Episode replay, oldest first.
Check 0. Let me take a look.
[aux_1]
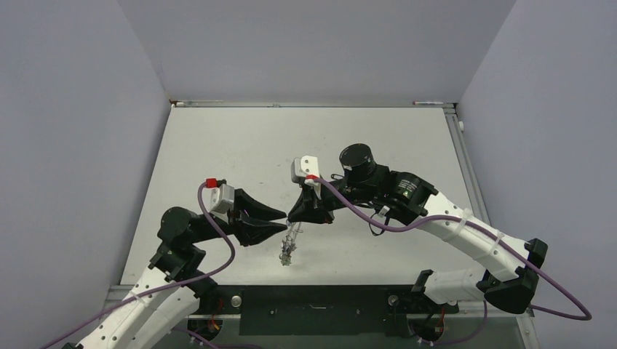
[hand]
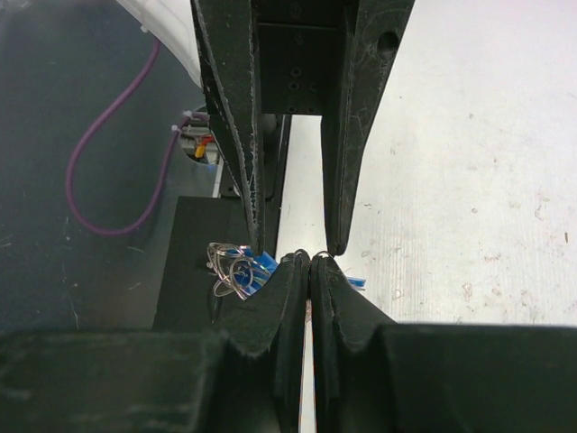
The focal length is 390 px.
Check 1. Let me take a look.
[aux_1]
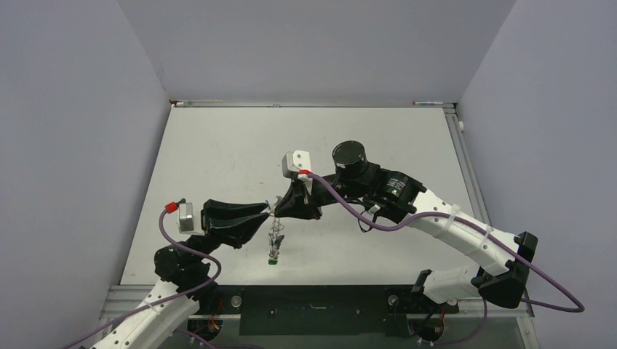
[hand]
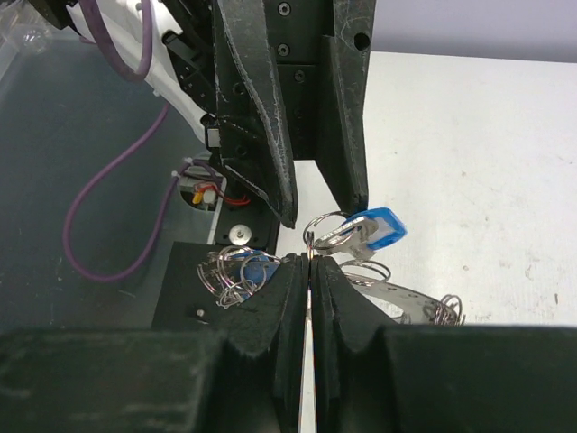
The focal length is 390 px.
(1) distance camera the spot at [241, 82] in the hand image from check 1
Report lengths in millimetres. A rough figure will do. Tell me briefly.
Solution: Roughly 182 mm from the viewpoint.
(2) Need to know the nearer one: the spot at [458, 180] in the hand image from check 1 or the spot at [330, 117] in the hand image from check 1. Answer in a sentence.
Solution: It looks like the spot at [330, 117] in the hand image from check 1 is nearer.
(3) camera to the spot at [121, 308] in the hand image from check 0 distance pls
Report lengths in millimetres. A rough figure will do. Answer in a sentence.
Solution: It's about 477 mm away.
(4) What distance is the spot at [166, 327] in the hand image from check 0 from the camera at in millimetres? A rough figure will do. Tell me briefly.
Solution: About 459 mm from the camera.
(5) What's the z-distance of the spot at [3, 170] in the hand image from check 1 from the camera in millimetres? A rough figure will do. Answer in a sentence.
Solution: The camera is 601 mm from the spot at [3, 170] in the hand image from check 1.
